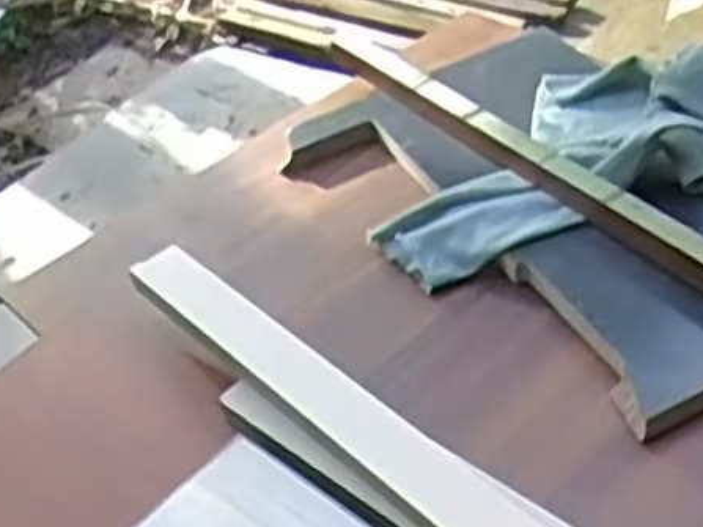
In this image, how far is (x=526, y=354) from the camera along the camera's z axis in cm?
65.3

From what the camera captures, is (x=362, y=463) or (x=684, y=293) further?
(x=684, y=293)

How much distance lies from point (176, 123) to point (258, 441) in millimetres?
1551

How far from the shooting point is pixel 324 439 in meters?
0.577

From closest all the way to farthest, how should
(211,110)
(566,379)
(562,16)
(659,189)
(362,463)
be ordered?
(362,463) → (566,379) → (659,189) → (211,110) → (562,16)

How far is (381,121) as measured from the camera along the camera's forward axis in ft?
2.772

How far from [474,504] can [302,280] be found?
216 millimetres

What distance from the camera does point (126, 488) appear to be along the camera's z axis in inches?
24.64

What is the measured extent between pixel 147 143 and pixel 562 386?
1547mm

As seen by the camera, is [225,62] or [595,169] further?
[225,62]

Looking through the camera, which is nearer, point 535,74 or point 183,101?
point 535,74

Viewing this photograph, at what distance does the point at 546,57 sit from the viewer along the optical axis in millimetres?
840

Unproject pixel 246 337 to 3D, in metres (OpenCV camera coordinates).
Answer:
(-0.059, 0.042, 0.636)

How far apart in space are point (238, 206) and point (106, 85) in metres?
1.689

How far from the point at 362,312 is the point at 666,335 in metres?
0.181

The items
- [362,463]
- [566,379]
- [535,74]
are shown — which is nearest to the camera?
[362,463]

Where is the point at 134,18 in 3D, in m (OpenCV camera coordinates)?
(-0.516, -0.585, 2.696)

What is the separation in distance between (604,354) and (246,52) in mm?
1690

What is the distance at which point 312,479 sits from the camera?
22.52 inches

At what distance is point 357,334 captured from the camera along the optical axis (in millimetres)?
663

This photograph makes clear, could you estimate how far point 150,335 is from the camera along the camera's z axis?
70.3 centimetres

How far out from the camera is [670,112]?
701 millimetres

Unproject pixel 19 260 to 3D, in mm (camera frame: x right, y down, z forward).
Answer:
(-522, -5, 1795)
